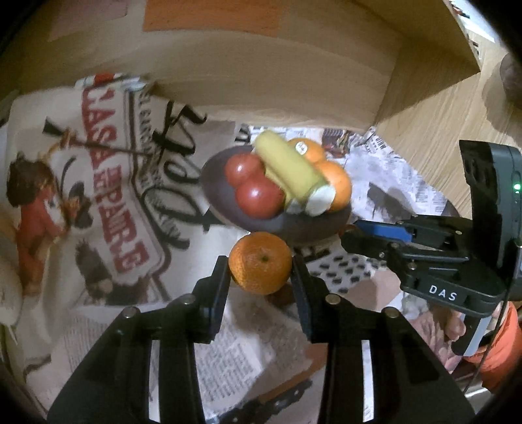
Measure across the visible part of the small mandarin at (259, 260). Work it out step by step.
True size ≈ 3.5 cm
Edges: (253, 293), (266, 232)
Apparent size = √((266 − 253)² + (293 − 232)²) = 62 px
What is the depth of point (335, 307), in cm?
6.7
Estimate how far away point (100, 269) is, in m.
0.138
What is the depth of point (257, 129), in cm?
35.1
